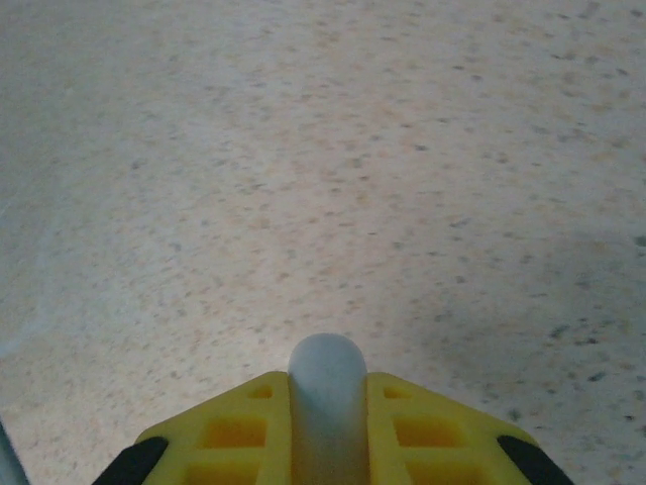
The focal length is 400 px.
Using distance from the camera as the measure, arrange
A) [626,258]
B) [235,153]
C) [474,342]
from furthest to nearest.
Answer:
[235,153], [474,342], [626,258]

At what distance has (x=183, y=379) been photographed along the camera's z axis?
8.85 inches

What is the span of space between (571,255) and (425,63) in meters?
0.090

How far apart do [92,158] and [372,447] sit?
31.0cm

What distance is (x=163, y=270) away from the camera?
23.9 centimetres

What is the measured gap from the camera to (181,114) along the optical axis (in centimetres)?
23.7

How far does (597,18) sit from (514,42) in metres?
0.024

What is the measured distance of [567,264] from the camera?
0.126 meters

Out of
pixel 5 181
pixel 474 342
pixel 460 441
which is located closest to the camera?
pixel 460 441

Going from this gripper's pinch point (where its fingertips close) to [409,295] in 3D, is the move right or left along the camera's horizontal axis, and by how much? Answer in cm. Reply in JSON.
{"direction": "right", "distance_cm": 3.2}

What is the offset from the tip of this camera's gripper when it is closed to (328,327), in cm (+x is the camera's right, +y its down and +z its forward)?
(0.0, 0.1, 8.1)

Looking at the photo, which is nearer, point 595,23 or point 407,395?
point 407,395

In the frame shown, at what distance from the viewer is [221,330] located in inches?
8.26

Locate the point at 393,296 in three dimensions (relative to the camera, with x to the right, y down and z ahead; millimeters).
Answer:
(27, 20, 158)

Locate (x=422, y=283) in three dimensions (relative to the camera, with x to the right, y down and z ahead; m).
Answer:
(0.038, 0.014, 0.152)

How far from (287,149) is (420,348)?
109 millimetres

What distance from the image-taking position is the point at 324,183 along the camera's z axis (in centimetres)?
17.8

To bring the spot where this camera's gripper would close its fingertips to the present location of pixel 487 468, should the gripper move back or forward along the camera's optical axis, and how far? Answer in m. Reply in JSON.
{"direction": "back", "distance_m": 0.038}

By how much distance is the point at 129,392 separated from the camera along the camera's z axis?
0.252 meters

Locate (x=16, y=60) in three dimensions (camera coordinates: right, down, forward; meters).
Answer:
(-0.299, -0.181, 0.380)

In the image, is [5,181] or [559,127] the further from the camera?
[5,181]

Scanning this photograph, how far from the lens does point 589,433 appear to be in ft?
0.396

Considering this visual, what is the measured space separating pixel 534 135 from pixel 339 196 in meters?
0.078

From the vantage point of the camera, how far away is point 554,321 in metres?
0.127

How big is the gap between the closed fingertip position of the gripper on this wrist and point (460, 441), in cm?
3.6

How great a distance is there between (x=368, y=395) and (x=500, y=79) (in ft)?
0.396
